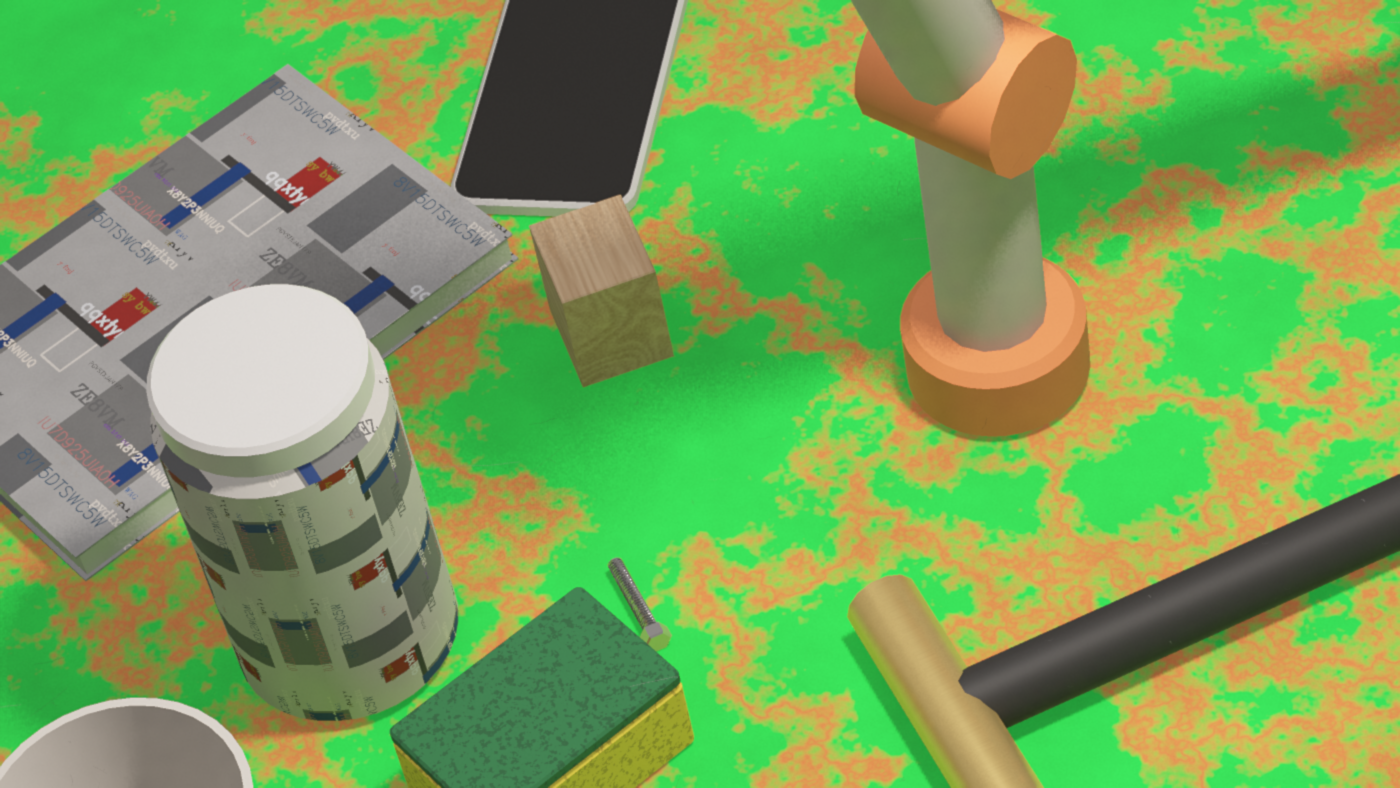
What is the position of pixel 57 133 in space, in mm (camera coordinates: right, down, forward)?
(-267, -108, 1527)

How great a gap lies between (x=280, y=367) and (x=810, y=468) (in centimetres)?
23.0

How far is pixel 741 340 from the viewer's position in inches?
55.16

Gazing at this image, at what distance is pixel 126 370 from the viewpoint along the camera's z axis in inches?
55.67

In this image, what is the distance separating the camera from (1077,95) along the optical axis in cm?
146.1

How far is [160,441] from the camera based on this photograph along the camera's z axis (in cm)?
122.6

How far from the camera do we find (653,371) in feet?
4.58

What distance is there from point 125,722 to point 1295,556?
0.40 m

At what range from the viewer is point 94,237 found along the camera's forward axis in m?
1.46

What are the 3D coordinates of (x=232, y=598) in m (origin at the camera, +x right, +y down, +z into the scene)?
(-0.160, 0.070, 1.262)

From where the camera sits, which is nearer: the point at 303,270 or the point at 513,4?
the point at 303,270

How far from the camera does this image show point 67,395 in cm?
141.0

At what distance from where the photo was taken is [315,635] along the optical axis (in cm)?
126.4

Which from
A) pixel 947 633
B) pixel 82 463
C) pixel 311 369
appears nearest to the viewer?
pixel 311 369

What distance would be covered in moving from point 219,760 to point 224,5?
460 millimetres

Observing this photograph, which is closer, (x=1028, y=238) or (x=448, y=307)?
(x=1028, y=238)

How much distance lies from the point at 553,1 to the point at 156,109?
6.73 inches
